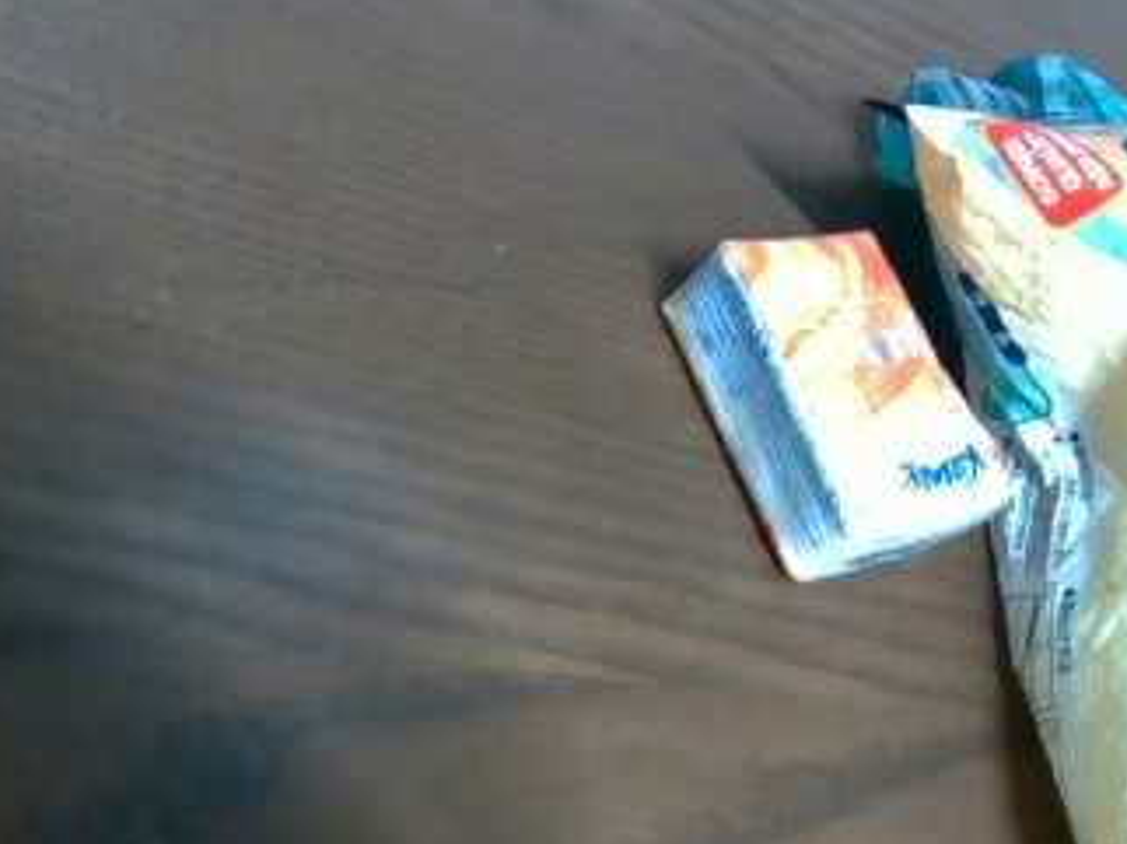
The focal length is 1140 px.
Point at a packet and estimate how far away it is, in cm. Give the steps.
Position in the image: (869, 464)
Edges: (764, 244), (909, 547)
Size in pixels = √((909 - 764)² + (547 - 244)²) = 336 px
Physical size ≈ 7.2 cm
Distance from the camera = focal length × physical size / size in pixels = 1140 × 7.2 / 336 = 24.4 cm
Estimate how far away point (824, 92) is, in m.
0.328
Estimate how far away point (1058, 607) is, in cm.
25.5
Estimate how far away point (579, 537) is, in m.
0.226
